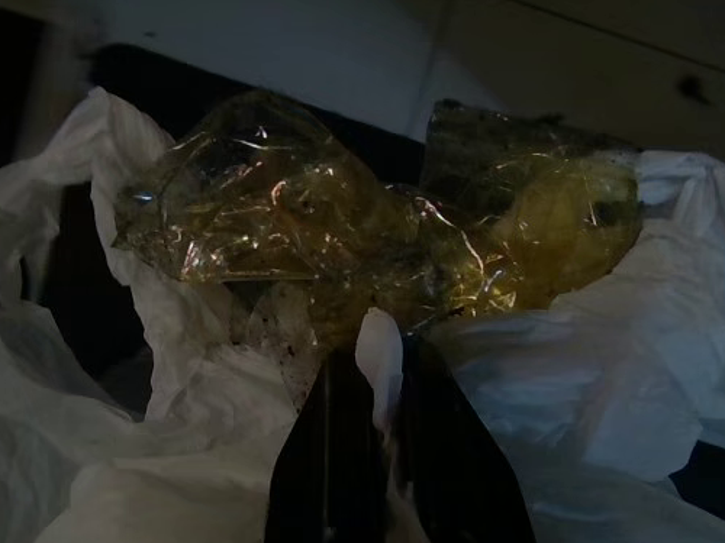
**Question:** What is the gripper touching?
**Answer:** It appears to be touching a crinkly, see-through yellowish plastic wrapper.

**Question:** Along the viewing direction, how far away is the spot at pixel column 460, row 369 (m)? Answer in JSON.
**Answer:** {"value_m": 0.109}

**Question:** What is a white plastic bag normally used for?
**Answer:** Carrying items or holding trash

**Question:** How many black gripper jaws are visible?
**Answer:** There are two black gripper jaws.

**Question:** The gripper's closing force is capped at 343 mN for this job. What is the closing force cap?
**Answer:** The closing force is capped at 343 mN.

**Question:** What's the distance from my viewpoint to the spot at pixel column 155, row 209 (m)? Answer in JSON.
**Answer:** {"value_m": 0.121}

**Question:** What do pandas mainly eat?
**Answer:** Bamboo

